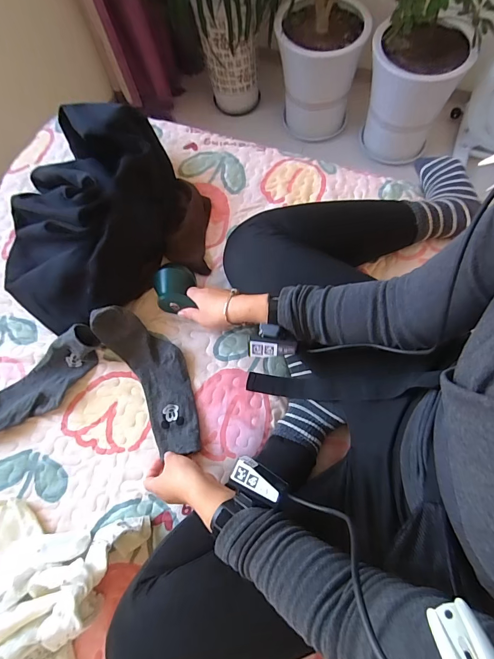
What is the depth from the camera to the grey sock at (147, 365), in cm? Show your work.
Opposite edges: (115, 306), (197, 453)
True size across the line of sight ≈ 27.2 cm
Size in the image = √((197 - 115)² + (453 - 306)²) = 168 px
Focal length ≈ 350 px
Depth = focal length · true size / size in the image = 350 · 27.2 / 168 = 56.7 cm
